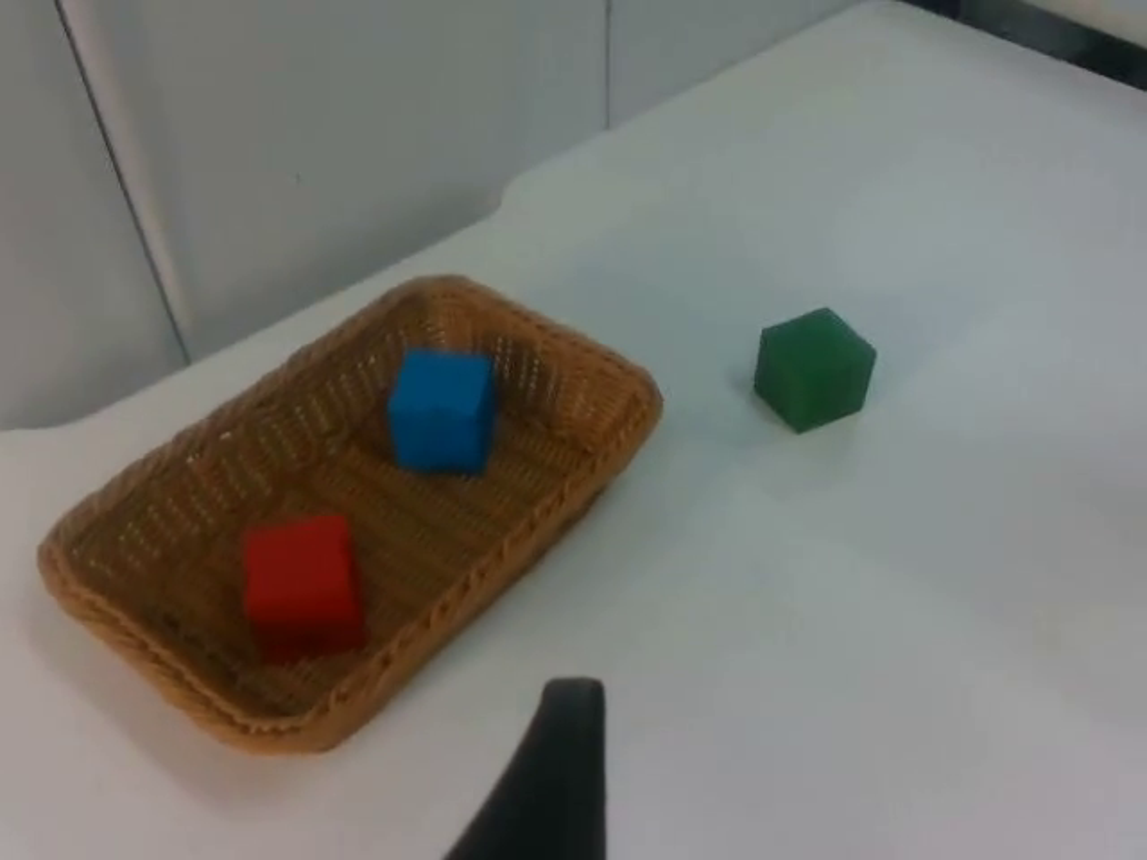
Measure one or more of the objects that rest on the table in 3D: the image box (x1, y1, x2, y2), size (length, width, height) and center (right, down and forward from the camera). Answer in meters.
- green cube: [755, 308, 876, 434], [0.053, 0.051, 0.049], [0.143, -0.030, 0.664] m

